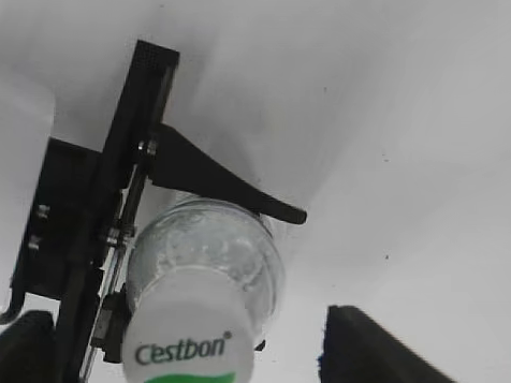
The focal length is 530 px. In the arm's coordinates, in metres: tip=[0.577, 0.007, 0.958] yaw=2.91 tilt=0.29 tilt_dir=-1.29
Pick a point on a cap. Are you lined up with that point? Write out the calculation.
Cap: at (188, 363)
Spot straight below the gripper: (190, 348)
Gap right in the picture ≈ 0.000 m
Gap up in the picture ≈ -0.004 m
Picture right, in the arm's axes = (cos(yaw), sin(yaw)) = (cos(2.91), sin(2.91)) = (-0.973, 0.230)
Picture up, in the arm's axes = (-sin(yaw), cos(yaw)) = (-0.230, -0.973)
Move = gap right × picture right + gap up × picture up = 0.000 × (-0.973, 0.230) + (-0.004) × (-0.230, -0.973) = (0.001, 0.004) m
New position = tip + move = (0.577, 0.007) + (0.001, 0.004) = (0.578, 0.011) m
Length of the move = √(0.001² + 0.004²) = 0.004 m
Lined up (within 0.02 m)? 0.004 < 0.02, so yes
